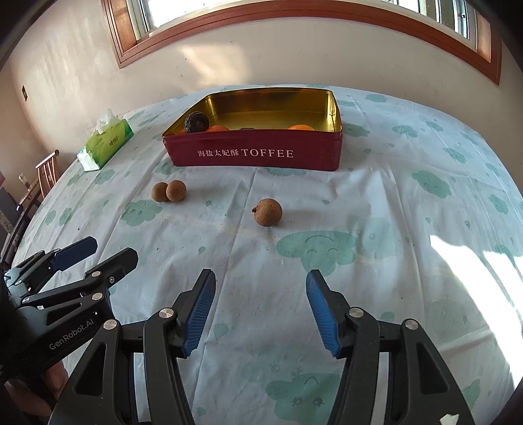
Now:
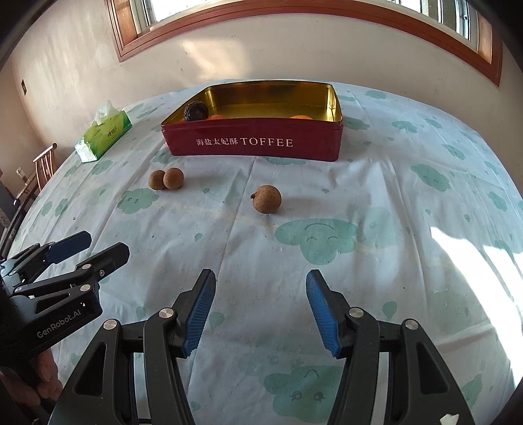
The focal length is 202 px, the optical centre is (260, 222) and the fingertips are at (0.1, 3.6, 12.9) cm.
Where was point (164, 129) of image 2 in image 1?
[165, 141]
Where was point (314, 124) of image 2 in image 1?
[315, 134]
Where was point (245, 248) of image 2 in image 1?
[247, 261]
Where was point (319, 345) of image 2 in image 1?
[319, 353]
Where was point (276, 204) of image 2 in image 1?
[276, 218]
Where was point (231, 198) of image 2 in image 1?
[233, 211]
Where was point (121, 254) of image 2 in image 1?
[130, 260]
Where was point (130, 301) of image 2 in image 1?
[137, 312]
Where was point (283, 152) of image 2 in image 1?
[284, 162]
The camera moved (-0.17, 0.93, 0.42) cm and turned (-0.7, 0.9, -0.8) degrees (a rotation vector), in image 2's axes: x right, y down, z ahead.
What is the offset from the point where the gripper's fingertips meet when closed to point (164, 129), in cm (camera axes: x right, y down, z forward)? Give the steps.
Same point in image 1: (165, 141)
Lens distortion: too large to triangulate
Depth by eye ≈ 22.9 cm
Right of the camera ≈ -12.9 cm
Down from the camera ≈ -12.4 cm
Offset = (right, down, depth) − fingertips = (-12.9, -12.4, 22.9) − (0.1, 3.6, 12.9) = (-13.0, -16.0, 10.0) cm
Would the fingertips close on that exact spot? no
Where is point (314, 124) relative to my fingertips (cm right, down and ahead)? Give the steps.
Same point in image 1: (315, 134)
Lens distortion: too large to triangulate
Depth by eye ≈ 18.6 cm
Right of the camera ≈ 5.6 cm
Down from the camera ≈ -10.2 cm
Offset = (right, down, depth) − fingertips = (5.6, -10.2, 18.6) − (0.1, 3.6, 12.9) = (5.5, -13.8, 5.7) cm
Would the fingertips close on that exact spot? no
